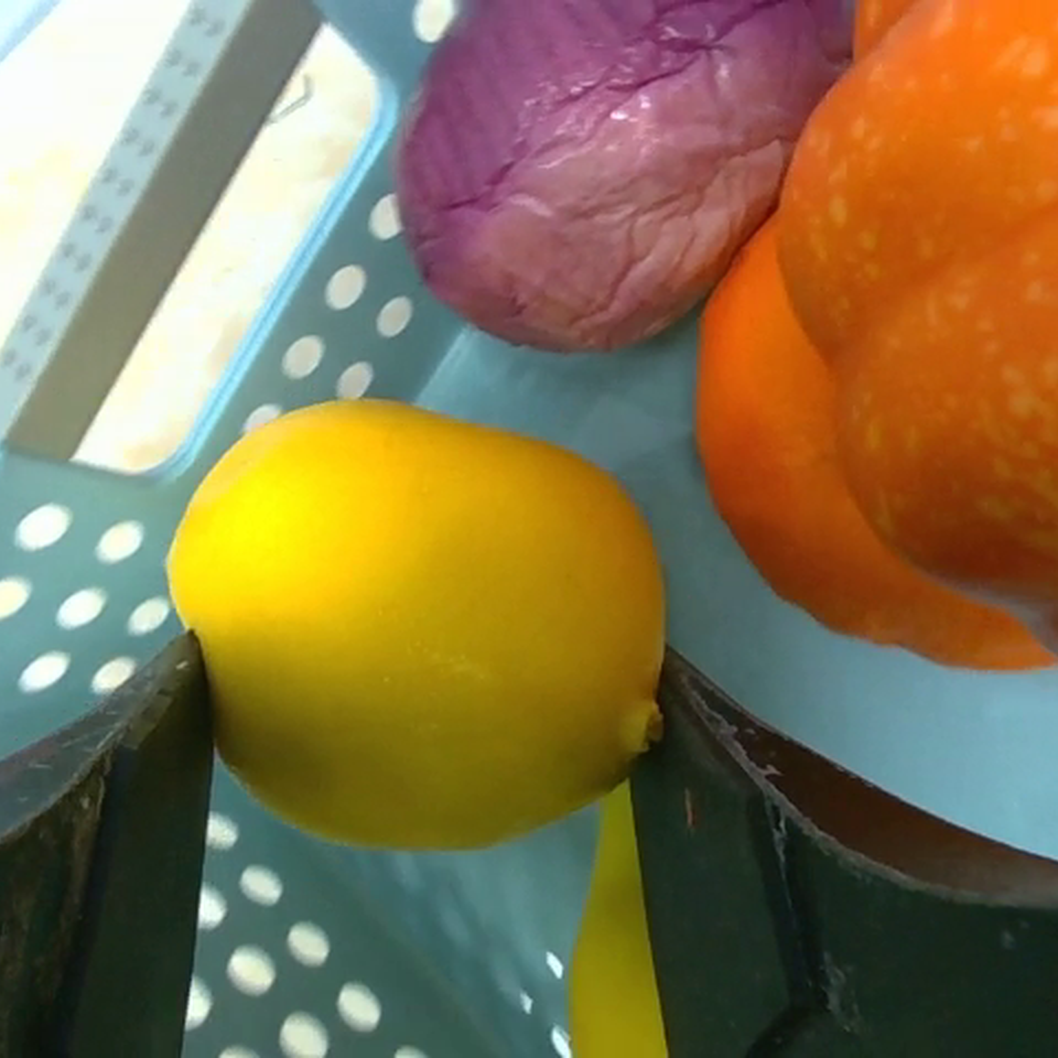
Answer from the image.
To fit around the lemon near (415, 585), the fingers should spread 0.065 m.
Along the camera's viewing axis, the lemon near (415, 585) is 0.117 m out.
